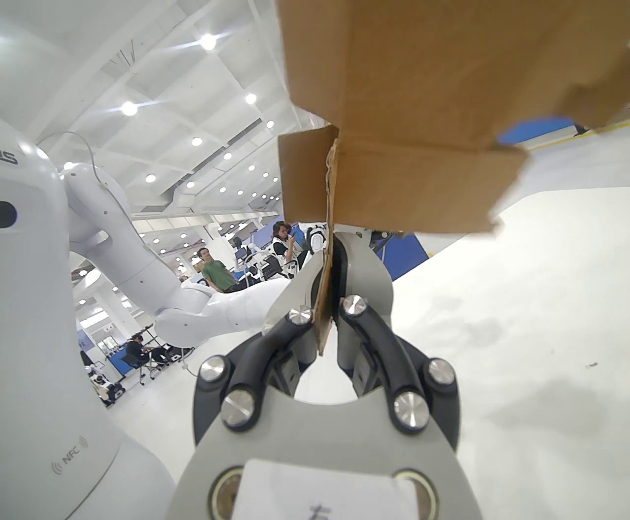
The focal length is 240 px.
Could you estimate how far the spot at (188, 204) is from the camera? 5.90 m
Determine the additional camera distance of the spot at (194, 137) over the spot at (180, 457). 2.85 m
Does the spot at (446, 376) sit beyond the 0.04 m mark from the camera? Yes
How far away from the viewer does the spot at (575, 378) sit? 0.23 m
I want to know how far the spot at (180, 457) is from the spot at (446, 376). 2.78 m
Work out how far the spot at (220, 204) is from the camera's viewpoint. 6.02 m
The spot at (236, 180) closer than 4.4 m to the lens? No
